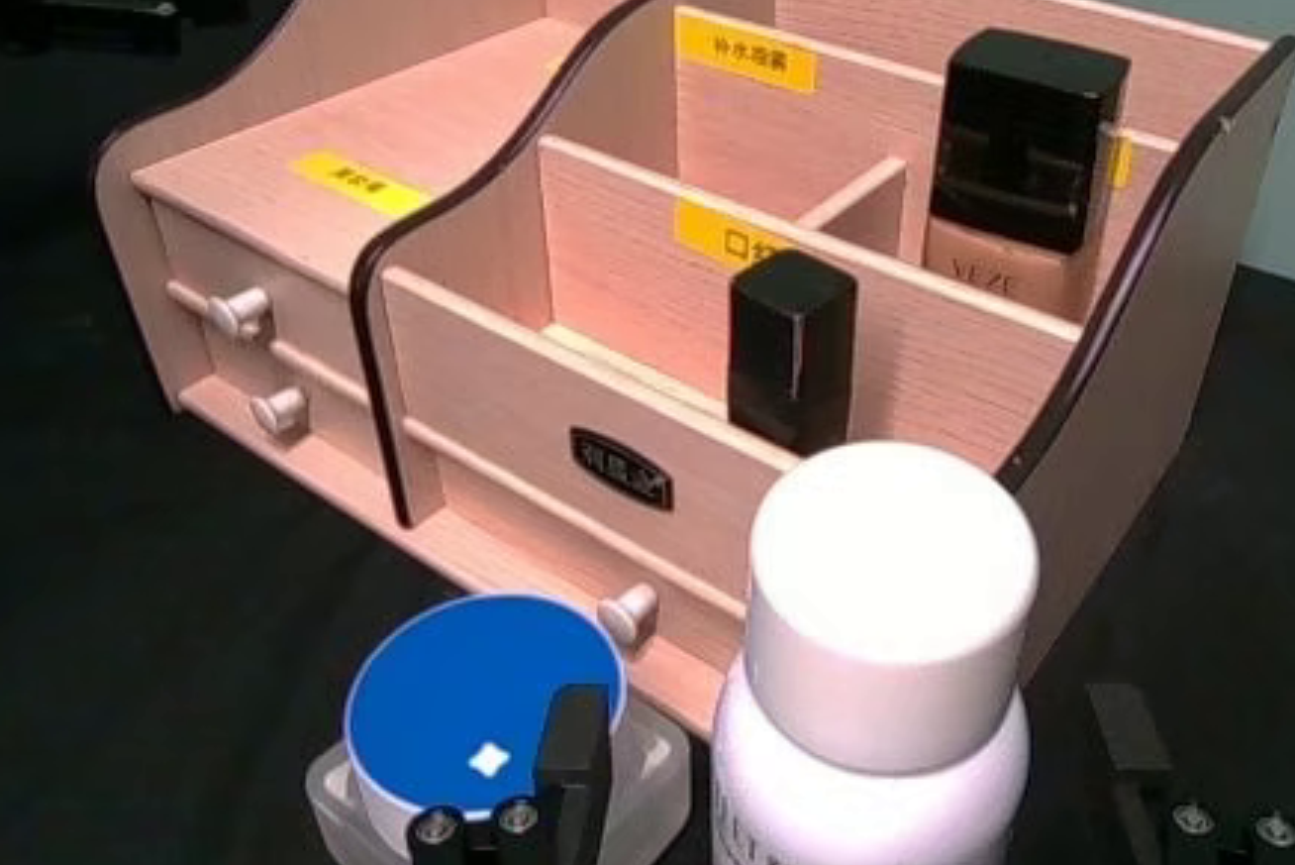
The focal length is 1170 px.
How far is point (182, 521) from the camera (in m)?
0.338
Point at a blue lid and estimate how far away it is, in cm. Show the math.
Position in the image: (447, 714)
Edge pixels: (375, 784), (581, 613)
Size in pixels = sqrt((581 - 375)**2 + (784 - 613)**2) = 268 px
Actual size ~ 5.1 cm
Depth = focal length * actual size / size in pixels = 1170 * 5.1 / 268 = 22.3 cm
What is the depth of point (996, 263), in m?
0.280
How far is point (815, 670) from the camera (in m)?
0.134
